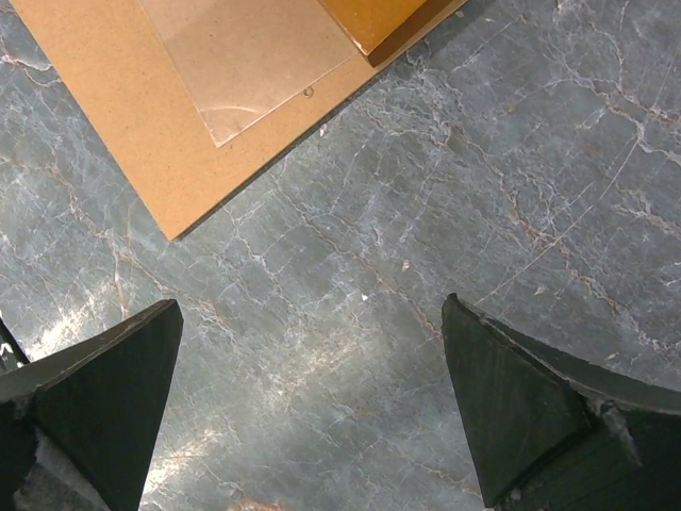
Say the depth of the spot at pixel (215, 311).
23.5 cm
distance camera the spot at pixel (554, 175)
19.4 cm
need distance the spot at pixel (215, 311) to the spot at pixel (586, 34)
20.5 cm
